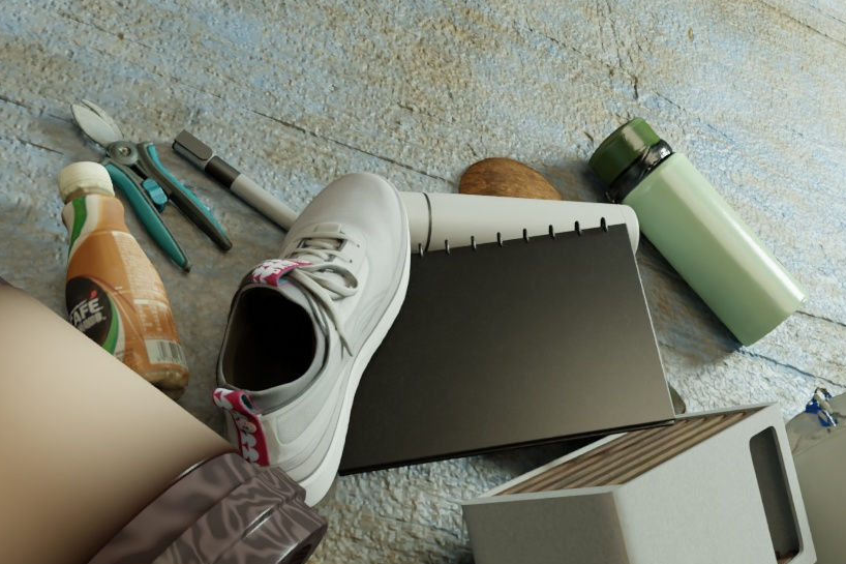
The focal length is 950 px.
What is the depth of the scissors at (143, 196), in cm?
66.7
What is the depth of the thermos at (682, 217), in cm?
87.9
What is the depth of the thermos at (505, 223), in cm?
76.5
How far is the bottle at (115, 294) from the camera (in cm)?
60.1
